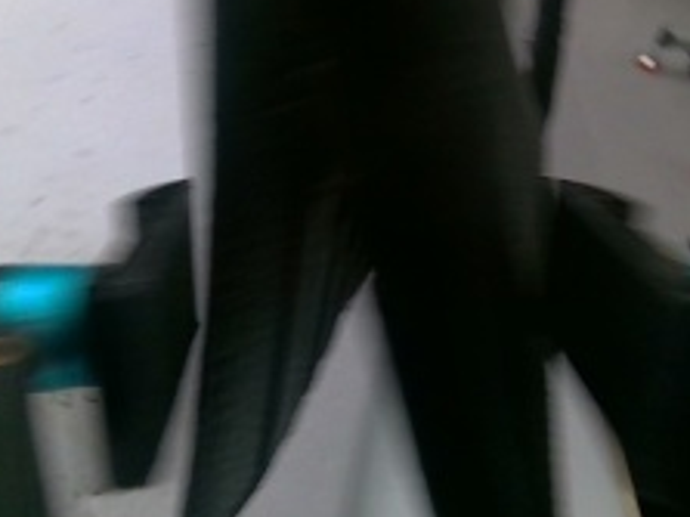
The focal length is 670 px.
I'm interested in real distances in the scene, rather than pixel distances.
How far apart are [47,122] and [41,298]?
0.724 ft

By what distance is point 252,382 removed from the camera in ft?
0.299

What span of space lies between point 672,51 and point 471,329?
2.215 metres

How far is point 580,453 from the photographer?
21.0 centimetres

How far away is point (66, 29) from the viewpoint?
12.73 inches

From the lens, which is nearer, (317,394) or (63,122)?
(317,394)

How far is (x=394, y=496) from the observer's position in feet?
0.617

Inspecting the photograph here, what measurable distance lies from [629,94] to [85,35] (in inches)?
65.94

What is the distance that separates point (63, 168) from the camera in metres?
0.252

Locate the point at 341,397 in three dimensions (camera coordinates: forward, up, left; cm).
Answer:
(20.6, -4.2, 0.1)

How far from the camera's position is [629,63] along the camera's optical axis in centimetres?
187.7

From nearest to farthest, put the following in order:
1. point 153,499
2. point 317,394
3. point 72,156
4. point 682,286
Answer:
point 682,286, point 153,499, point 317,394, point 72,156

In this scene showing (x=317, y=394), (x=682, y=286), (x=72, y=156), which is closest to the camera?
(x=682, y=286)

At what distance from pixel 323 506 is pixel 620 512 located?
87mm

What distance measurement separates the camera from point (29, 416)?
0.061 meters

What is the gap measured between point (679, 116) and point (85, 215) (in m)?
1.764

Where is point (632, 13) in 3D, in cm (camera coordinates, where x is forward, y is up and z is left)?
(215.6, 78.7, -92.1)

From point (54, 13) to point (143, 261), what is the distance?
0.305m

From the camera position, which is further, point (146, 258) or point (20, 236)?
point (20, 236)

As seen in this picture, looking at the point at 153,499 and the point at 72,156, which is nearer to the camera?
the point at 153,499

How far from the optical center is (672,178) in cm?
148.5

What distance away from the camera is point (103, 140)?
0.883 feet

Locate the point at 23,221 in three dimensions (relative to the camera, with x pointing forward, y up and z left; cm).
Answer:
(22.8, 1.3, 11.2)
